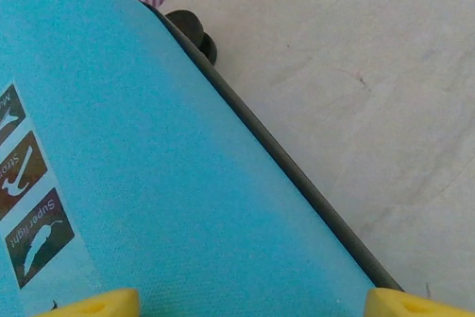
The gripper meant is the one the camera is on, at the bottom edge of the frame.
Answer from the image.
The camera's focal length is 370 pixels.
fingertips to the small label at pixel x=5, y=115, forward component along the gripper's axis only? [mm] 71
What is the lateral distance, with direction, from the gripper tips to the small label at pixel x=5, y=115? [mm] left 97
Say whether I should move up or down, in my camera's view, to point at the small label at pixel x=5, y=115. up
